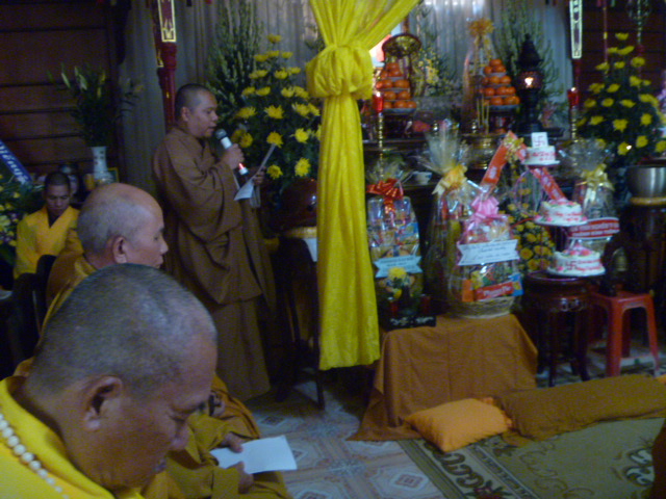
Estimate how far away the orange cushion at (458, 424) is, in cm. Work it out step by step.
Endpoints: (405, 418), (511, 426)
Real size ≈ 48.9 cm
Size in pixels = sqrt((511 - 405)^2 + (426 - 418)^2) = 106 px
Focal length ≈ 670 px
Depth = focal length * real size / size in pixels = 670 * 48.9 / 106 = 309.1 cm
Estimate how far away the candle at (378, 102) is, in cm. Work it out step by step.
Endpoints: (377, 91), (379, 113)
Real size ≈ 13.3 cm
Size in pixels = sqrt((379 - 377)^2 + (113 - 91)^2) = 22 px
Depth = focal length * real size / size in pixels = 670 * 13.3 / 22 = 405.0 cm
